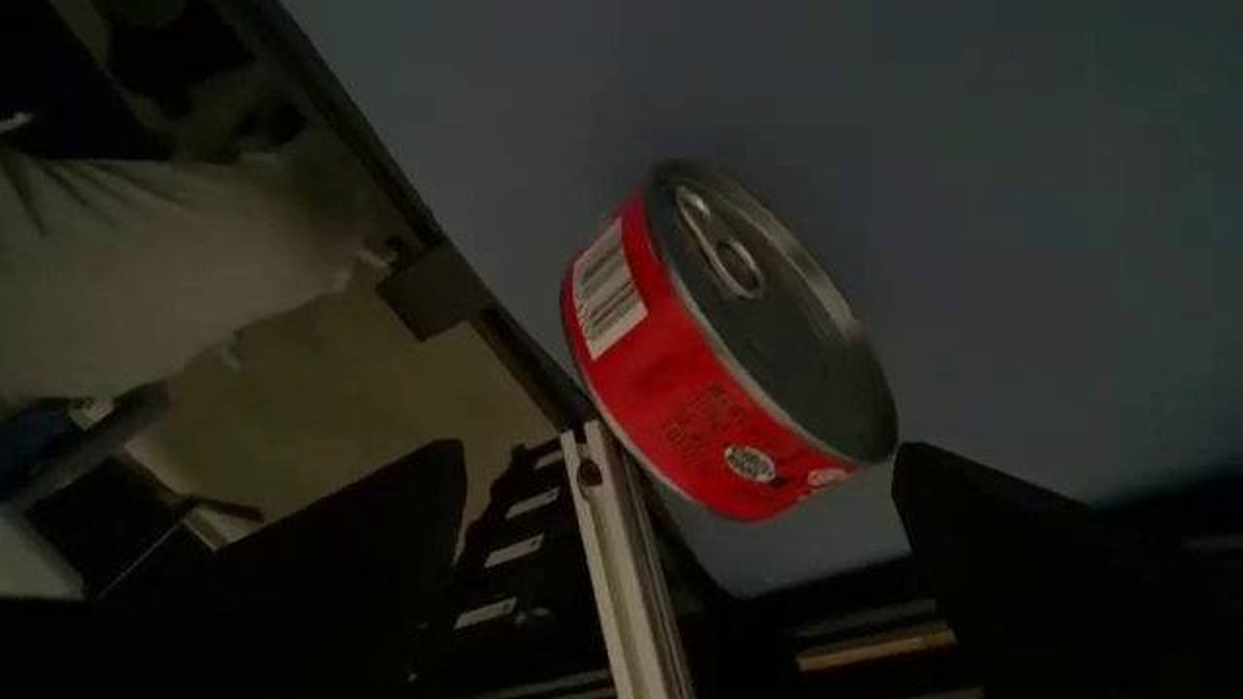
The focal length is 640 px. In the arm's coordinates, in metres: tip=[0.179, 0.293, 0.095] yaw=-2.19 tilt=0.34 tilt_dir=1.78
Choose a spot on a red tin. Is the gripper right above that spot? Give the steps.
Red tin: at (723, 354)
Where the gripper would land: (699, 410)
Offset right in the picture ≈ 0.003 m
Offset up in the picture ≈ 0.011 m
Picture right, in the arm's axes = (cos(yaw), sin(yaw)) = (cos(-2.19), sin(-2.19)) = (-0.580, -0.814)
Picture up, in the arm's axes = (-sin(yaw), cos(yaw)) = (0.814, -0.580)
Move = offset right × picture right + offset up × picture up = 0.003 × (-0.580, -0.814) + 0.011 × (0.814, -0.580) = (0.007, -0.009) m
New position = tip + move = (0.179, 0.293) + (0.007, -0.009) = (0.186, 0.284) m
Length of the move = √(0.007² + (-0.009)²) = 0.011 m
Lined up (within 0.02 m)? 0.011 < 0.02, so yes
